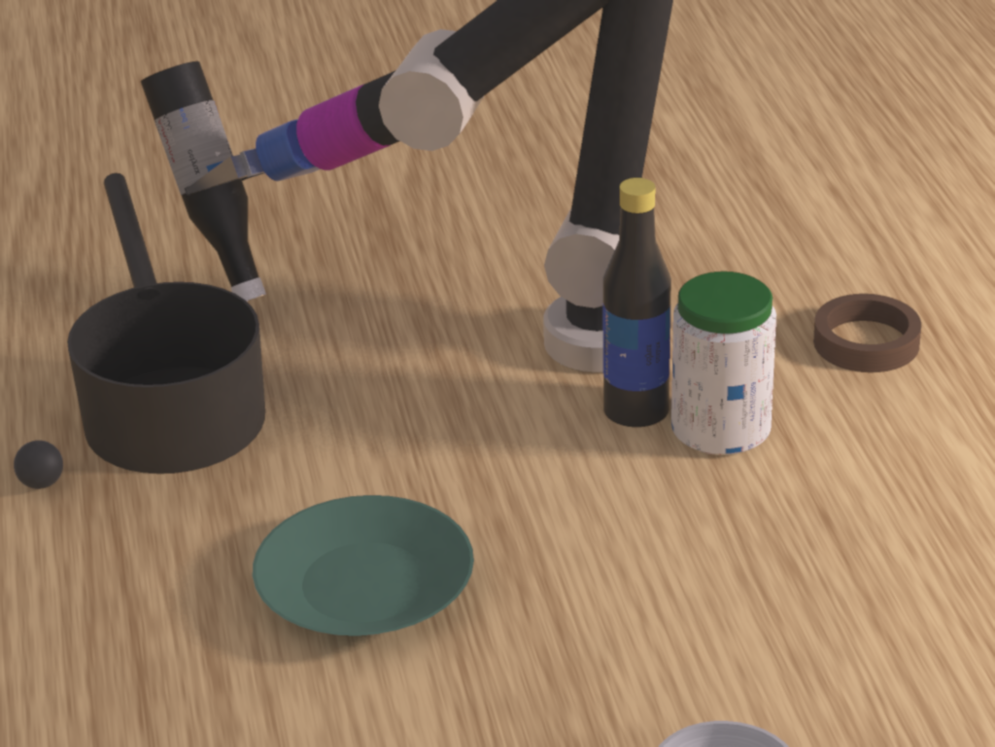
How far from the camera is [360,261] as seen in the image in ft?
7.595

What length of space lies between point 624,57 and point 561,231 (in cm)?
19.7

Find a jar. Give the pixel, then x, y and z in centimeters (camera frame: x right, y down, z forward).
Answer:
(723,363), at (19.3, -0.9, 196.5)

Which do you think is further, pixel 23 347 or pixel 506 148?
pixel 506 148

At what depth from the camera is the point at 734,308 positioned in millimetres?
1959

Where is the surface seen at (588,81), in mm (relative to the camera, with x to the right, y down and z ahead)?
(104, -333, 2624)

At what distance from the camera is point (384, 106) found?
6.602 feet

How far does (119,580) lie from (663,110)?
94.3 cm

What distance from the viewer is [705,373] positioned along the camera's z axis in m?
1.975

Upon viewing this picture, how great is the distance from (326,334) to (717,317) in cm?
43.5

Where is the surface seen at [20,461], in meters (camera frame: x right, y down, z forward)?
(-0.413, 0.076, 1.992)

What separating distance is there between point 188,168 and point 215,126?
0.048m

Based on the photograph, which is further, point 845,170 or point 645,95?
point 845,170

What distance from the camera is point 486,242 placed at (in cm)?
233.8

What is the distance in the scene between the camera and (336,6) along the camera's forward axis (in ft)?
9.211

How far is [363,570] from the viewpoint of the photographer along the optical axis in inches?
74.93

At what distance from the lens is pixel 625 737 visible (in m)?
1.736

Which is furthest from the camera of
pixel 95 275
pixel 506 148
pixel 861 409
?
pixel 506 148
